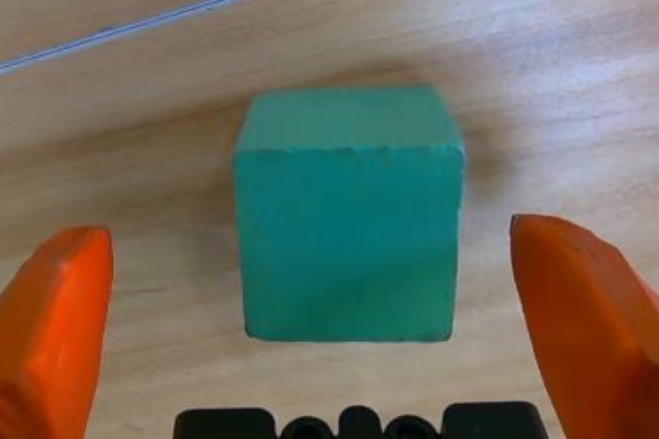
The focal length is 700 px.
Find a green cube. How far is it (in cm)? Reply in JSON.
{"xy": [348, 174], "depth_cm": 12.3}
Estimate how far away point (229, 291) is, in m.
0.182
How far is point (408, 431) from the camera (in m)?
0.080
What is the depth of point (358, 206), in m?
0.125
